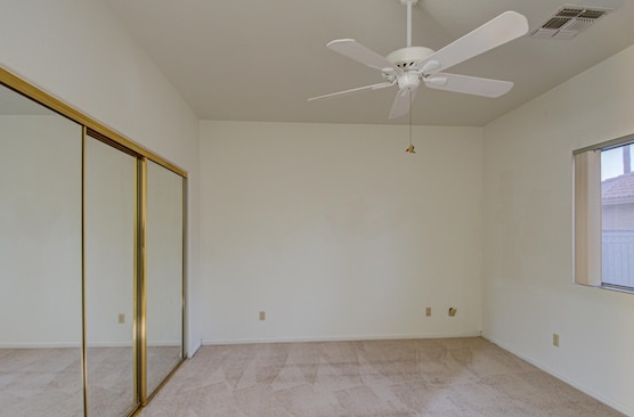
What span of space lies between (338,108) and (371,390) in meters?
2.77

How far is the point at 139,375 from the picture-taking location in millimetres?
2461

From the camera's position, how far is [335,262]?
13.3ft

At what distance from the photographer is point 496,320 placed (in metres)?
3.86

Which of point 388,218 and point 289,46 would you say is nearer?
point 289,46

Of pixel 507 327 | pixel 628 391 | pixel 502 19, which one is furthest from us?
pixel 507 327

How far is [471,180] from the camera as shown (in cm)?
424

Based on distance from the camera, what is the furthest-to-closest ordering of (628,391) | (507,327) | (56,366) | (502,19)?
(507,327) > (628,391) > (56,366) > (502,19)

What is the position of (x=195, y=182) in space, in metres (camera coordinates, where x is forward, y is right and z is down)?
(3.78, -1.39, -0.29)

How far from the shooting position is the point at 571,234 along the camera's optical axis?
9.35ft

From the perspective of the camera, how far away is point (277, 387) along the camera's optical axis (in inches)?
111

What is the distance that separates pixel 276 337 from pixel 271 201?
1659 mm

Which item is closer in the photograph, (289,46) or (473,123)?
(289,46)

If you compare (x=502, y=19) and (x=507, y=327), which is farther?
(x=507, y=327)

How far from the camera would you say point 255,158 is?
13.2ft

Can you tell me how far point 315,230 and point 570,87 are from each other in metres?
2.88

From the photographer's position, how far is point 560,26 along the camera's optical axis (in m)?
2.08

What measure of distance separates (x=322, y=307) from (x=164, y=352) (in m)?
1.78

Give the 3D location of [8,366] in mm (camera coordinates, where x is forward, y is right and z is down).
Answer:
(1403, -1314, 674)

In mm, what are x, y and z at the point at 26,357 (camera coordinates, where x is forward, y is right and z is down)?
(1491, -1315, 676)

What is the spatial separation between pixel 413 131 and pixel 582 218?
2.07m

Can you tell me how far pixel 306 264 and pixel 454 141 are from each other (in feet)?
8.12

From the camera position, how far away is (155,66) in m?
2.62
